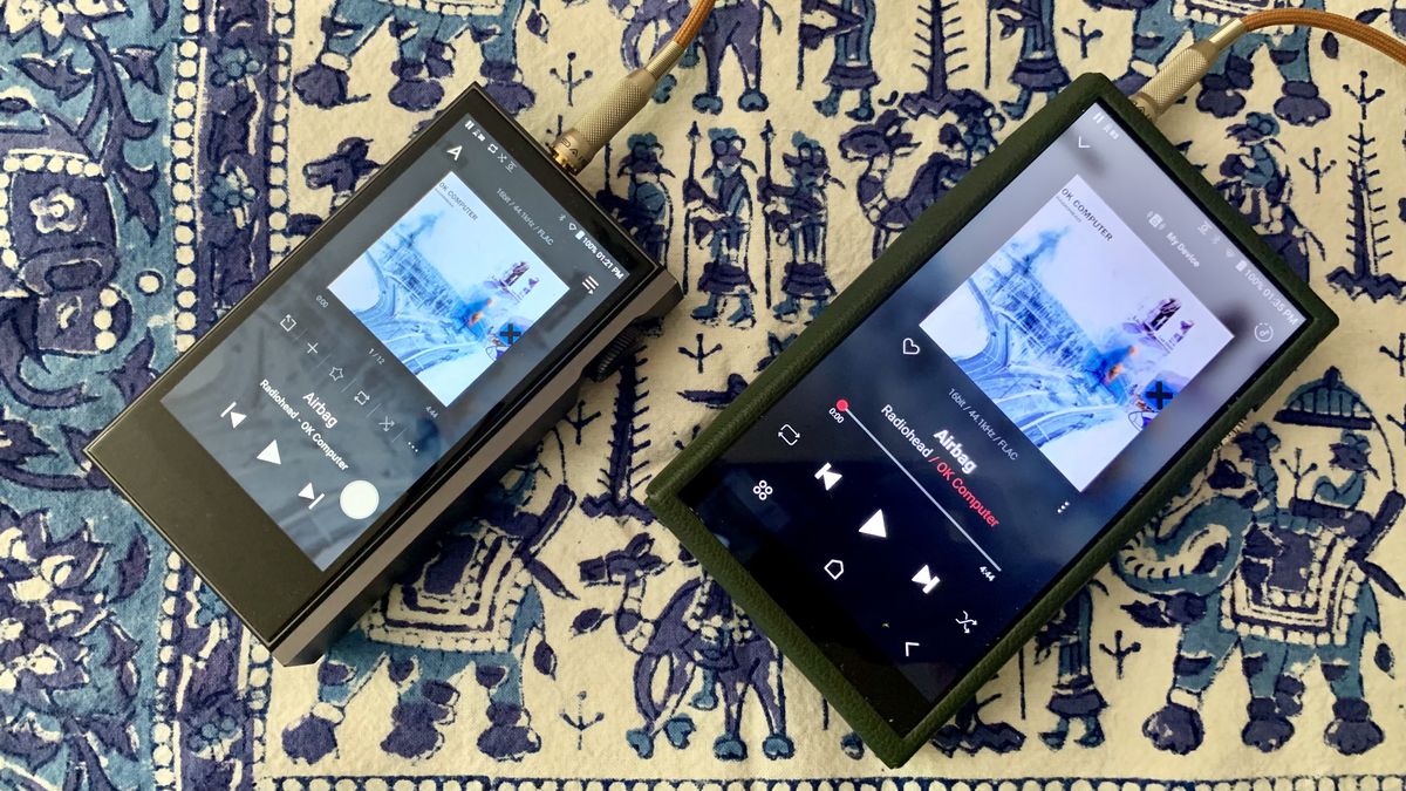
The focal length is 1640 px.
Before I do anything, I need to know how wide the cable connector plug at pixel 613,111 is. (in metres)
0.007 metres
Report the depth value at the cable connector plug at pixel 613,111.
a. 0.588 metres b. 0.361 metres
b
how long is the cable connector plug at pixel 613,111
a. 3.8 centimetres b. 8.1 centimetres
a
